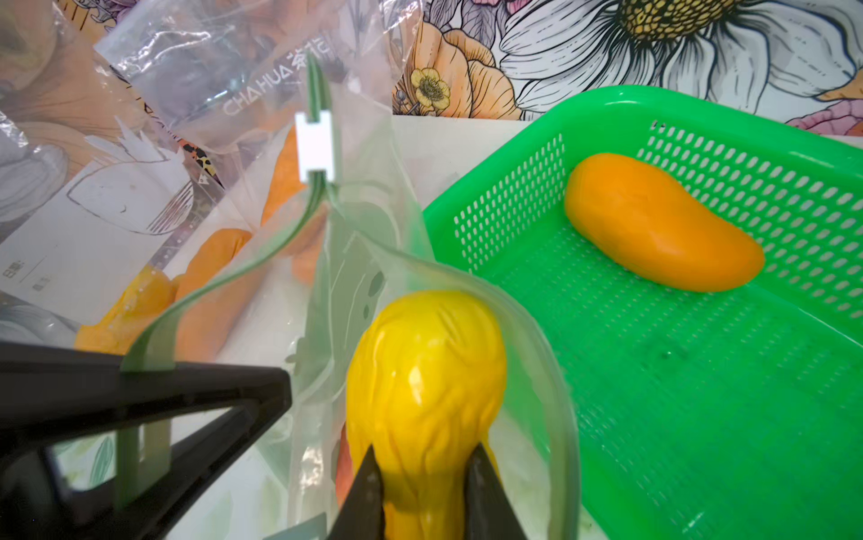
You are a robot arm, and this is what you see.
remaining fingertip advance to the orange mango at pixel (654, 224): 16 centimetres
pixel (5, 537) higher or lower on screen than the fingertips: lower
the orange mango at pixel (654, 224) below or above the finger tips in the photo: above
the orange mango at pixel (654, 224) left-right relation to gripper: right
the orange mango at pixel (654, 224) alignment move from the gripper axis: right: 17 centimetres, up: 2 centimetres
